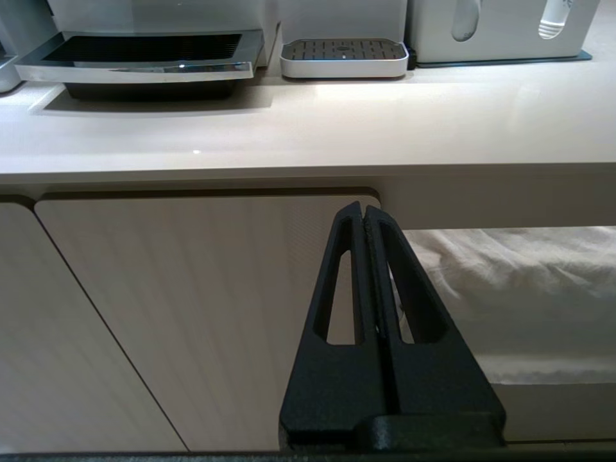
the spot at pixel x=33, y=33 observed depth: 63.9 centimetres.
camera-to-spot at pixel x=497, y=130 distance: 49.5 centimetres.
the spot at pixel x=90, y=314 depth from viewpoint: 63.6 centimetres.
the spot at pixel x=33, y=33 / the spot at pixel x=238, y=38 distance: 31.7 centimetres.
